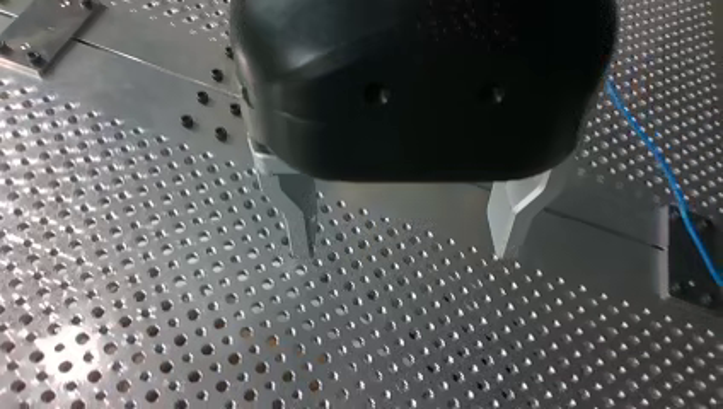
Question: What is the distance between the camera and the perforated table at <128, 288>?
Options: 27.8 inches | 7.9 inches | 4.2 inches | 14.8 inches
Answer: 14.8 inches

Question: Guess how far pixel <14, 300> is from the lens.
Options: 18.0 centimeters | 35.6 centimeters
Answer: 35.6 centimeters

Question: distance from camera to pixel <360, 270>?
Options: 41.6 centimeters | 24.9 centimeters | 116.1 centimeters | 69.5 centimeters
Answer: 41.6 centimeters

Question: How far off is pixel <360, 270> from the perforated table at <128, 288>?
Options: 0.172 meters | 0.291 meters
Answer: 0.172 meters

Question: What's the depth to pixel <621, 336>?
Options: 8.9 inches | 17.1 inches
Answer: 17.1 inches

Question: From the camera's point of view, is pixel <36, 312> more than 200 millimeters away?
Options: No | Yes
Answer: Yes

